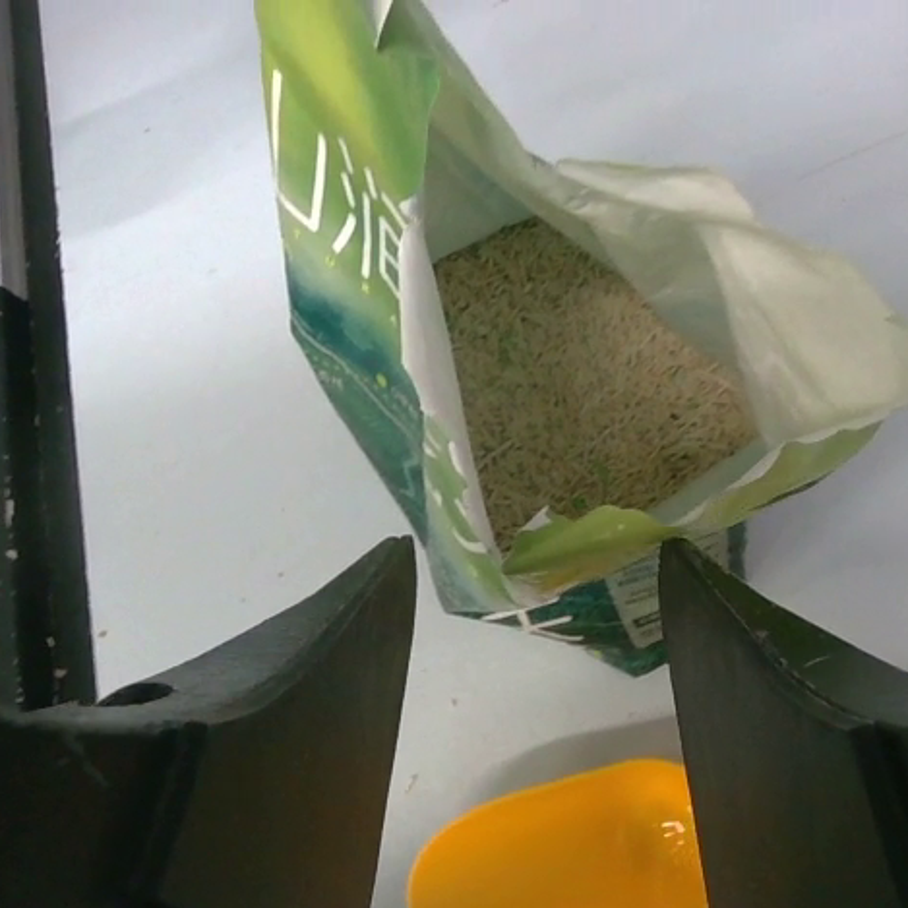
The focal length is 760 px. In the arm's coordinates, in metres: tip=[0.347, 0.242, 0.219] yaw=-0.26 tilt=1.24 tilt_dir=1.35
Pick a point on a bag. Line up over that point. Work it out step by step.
Bag: pixel (577, 359)
Going straight down, the gripper lands at: (596, 647)
Gap right in the picture ≈ -0.001 m
Gap up in the picture ≈ 0.107 m
Picture right, in the arm's axes = (cos(yaw), sin(yaw)) = (cos(-0.26), sin(-0.26)) = (0.966, -0.257)
Picture up, in the arm's axes = (-sin(yaw), cos(yaw)) = (0.257, 0.966)
Move = gap right · picture right + gap up · picture up = -0.001 · (0.966, -0.257) + 0.107 · (0.257, 0.966) = (0.027, 0.104) m
Target = tip + move = (0.347, 0.242) + (0.027, 0.104) = (0.374, 0.346) m
Distance to move = √(0.027² + 0.104²) = 0.107 m
Lined up to begin with (within 0.02 m)? 0.107 ≥ 0.02, so no
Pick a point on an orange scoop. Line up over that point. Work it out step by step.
Orange scoop: pixel (591, 850)
Going straight down, the gripper lands at: (596, 647)
Gap right in the picture ≈ -0.006 m
Gap up in the picture ≈ -0.077 m
Picture right, in the arm's axes = (cos(yaw), sin(yaw)) = (cos(-0.26), sin(-0.26)) = (0.966, -0.257)
Picture up, in the arm's axes = (-sin(yaw), cos(yaw)) = (0.257, 0.966)
Move = gap right · picture right + gap up · picture up = -0.006 · (0.966, -0.257) + (-0.077) · (0.257, 0.966) = (-0.026, -0.073) m
Target = tip + move = (0.347, 0.242) + (-0.026, -0.073) = (0.321, 0.169) m
Distance to move = √((-0.026)² + (-0.073)²) = 0.077 m
Lined up to begin with (within 0.02 m)? 0.077 ≥ 0.02, so no
